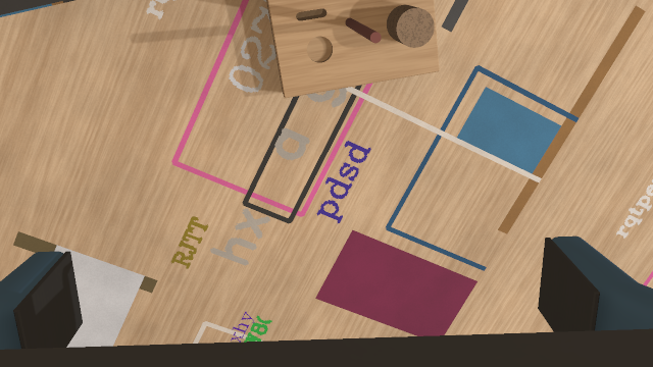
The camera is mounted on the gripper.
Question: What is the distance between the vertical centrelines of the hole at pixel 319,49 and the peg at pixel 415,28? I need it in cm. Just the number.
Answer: 4.5

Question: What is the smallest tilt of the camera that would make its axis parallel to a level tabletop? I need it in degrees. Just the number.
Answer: 68

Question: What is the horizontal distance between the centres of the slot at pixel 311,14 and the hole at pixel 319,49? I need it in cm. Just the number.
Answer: 1.7

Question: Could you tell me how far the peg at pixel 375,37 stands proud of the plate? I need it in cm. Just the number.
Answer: 6.3

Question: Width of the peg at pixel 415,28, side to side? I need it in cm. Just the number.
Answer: 1.8

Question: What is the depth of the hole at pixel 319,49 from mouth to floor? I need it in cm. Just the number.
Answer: 0.3

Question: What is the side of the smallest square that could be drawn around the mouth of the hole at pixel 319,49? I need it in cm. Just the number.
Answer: 1.3

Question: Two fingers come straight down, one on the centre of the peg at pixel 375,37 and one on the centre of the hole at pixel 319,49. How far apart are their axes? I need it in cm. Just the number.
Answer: 2.0

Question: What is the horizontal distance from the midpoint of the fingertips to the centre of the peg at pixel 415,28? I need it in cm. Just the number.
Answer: 7.5

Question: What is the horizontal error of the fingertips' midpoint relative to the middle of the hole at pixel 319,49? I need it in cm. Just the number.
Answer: 3.1

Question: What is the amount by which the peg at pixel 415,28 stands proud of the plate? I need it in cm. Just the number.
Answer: 2.1

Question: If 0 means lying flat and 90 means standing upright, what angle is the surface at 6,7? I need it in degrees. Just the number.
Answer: 1

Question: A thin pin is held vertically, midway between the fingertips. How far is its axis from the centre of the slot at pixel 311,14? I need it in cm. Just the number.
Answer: 3.9

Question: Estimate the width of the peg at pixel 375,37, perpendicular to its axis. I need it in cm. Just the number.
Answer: 0.4

